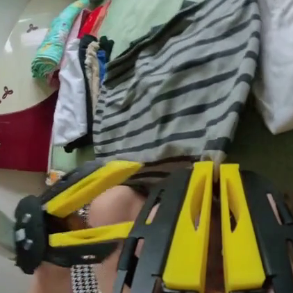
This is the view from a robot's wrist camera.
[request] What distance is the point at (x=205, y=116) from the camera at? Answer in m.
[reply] 0.257 meters.
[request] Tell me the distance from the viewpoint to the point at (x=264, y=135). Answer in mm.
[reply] 212 millimeters.
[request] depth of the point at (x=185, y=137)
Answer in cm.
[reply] 28.4 centimeters.
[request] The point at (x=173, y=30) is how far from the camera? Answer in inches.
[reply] 15.2 inches.
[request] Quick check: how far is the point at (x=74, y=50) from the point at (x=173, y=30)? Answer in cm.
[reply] 46.1 centimeters.
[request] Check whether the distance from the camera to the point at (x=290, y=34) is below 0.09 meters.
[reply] No.
